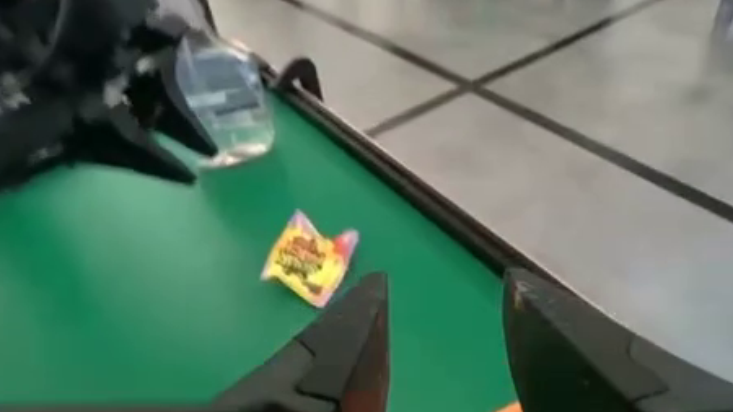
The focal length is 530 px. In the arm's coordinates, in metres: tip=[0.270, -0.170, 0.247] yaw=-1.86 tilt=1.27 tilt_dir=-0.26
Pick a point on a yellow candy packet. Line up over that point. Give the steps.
Yellow candy packet: pixel (308, 258)
Spot straight below the gripper: below the picture
Error right in the picture ~ -0.103 m
Error up in the picture ~ 0.256 m
Picture right, in the arm's axes = (cos(yaw), sin(yaw)) = (cos(-1.86), sin(-1.86)) = (-0.285, -0.958)
Picture up, in the arm's axes = (-sin(yaw), cos(yaw)) = (0.958, -0.285)
Move = error right * picture right + error up * picture up = -0.103 * (-0.285, -0.958) + 0.256 * (0.958, -0.285) = (0.275, 0.026) m
New position = tip + move = (0.270, -0.170) + (0.275, 0.026) = (0.545, -0.144) m
Length of the move = sqrt(0.275**2 + 0.026**2) = 0.276 m
Already lined up (within 0.02 m)? 0.276 >= 0.02, so no
